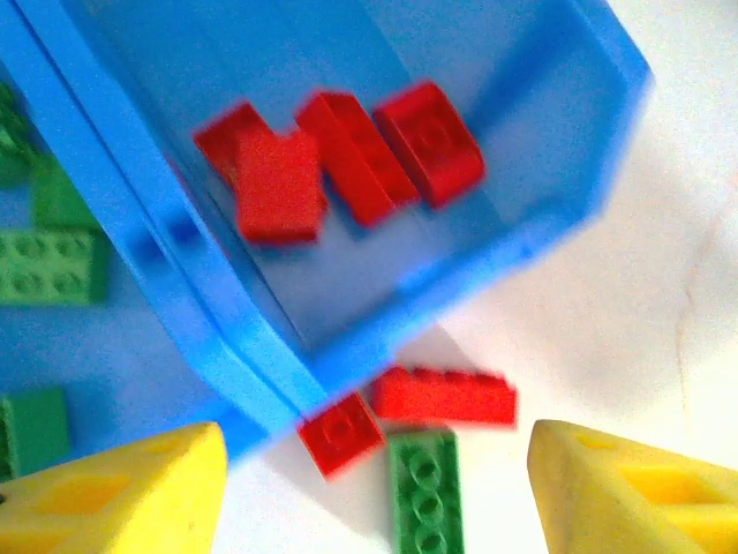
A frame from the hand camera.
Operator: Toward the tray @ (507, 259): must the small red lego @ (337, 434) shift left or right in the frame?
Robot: Right
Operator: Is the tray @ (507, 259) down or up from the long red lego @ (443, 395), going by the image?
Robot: Up
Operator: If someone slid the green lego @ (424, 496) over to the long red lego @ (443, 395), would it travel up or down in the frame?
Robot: Up
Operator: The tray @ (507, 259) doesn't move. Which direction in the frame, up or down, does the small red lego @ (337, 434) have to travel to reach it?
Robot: Up
